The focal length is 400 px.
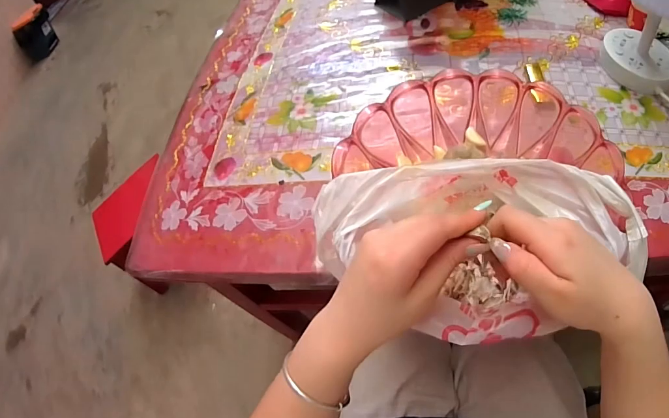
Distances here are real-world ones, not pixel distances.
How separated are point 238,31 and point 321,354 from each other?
0.682 m

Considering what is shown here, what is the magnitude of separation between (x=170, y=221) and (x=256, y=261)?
0.160m

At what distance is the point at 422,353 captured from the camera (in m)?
0.485

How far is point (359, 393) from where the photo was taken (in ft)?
1.568

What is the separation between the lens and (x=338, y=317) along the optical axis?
26.1cm

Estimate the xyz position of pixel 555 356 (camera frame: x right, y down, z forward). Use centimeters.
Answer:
(26.1, 18.1, 41.0)

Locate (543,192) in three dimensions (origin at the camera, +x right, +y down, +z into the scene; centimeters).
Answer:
(18.5, -1.6, 32.4)

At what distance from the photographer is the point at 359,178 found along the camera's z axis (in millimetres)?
341

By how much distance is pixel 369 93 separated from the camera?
55.7 centimetres

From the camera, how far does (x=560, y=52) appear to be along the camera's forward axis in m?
0.517

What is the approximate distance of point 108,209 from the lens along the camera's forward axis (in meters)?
1.010

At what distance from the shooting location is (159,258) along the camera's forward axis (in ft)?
1.685

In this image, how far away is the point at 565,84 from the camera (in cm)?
48.2

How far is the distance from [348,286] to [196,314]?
38.23 inches

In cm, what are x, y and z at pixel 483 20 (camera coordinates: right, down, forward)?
(23.6, -32.3, 59.1)
